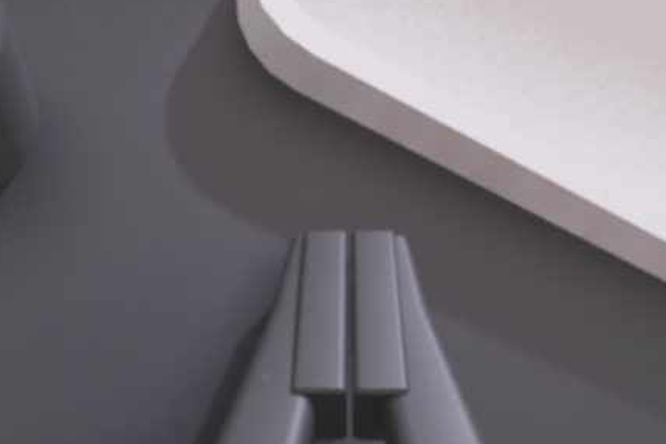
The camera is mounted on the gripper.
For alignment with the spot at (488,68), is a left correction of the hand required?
No
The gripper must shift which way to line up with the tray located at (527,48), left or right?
Horizontally, the tray located at (527,48) is offset from the gripper to the right.
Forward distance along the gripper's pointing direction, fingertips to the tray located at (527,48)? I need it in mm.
To be level with the tray located at (527,48), the gripper must still advance 63 mm.
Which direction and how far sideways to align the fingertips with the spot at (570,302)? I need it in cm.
For the fingers to line up with the spot at (570,302), the hand should shift 5.2 cm to the right.
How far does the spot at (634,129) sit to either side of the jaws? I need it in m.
The arm's lateral step to align the jaws with the spot at (634,129) is 0.076 m to the right.
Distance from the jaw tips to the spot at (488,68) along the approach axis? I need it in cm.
The axial distance from the jaws to the spot at (488,68) is 5.4 cm.
